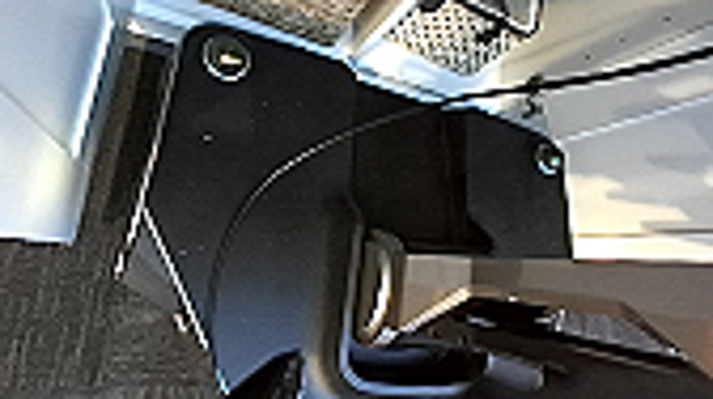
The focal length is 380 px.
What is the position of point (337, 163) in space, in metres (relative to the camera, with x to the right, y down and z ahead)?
(-0.018, -0.061, 0.495)

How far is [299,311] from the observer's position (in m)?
0.427

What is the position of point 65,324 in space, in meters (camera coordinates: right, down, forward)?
(-0.468, 0.188, 0.619)

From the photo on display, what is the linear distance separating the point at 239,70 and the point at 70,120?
0.645 ft

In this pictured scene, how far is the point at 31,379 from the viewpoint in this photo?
1.970 ft

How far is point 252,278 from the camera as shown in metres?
0.416

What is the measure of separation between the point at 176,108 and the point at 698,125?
732 mm

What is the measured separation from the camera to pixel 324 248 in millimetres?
458

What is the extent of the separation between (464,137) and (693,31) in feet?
1.226

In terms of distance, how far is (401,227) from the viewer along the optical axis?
0.545 metres

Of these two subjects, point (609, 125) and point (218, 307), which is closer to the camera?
point (218, 307)

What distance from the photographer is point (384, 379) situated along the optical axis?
0.449 m

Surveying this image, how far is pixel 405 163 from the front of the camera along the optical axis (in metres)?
0.585

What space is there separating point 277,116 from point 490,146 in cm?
35.3

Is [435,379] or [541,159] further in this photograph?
[541,159]

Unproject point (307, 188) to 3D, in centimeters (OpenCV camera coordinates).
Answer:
(-5.4, -2.6, 46.8)

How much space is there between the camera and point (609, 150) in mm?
687

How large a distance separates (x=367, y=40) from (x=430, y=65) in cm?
21.7

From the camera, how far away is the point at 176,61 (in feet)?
1.419

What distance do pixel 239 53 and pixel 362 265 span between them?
29.3 centimetres
